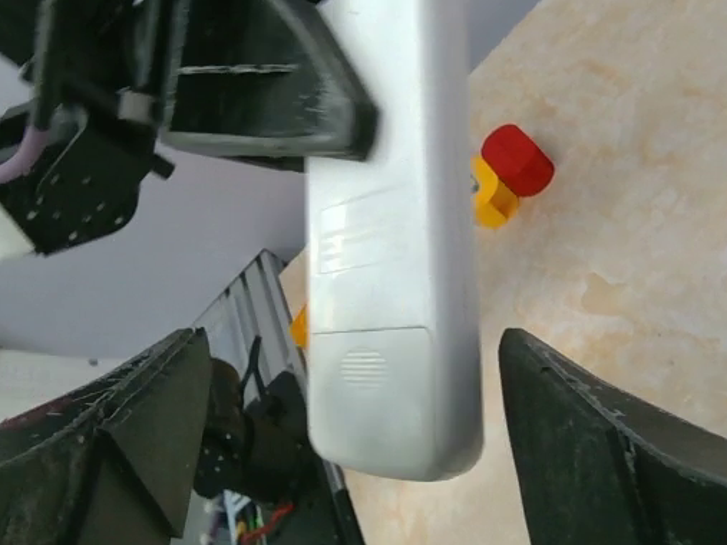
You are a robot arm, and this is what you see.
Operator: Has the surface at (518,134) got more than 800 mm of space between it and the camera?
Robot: No
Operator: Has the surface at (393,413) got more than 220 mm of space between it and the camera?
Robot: No
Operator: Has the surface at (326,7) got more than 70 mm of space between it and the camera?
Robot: Yes
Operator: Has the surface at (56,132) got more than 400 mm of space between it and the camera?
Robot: No
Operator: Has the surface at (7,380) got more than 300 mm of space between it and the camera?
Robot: Yes
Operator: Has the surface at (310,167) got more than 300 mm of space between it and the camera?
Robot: No
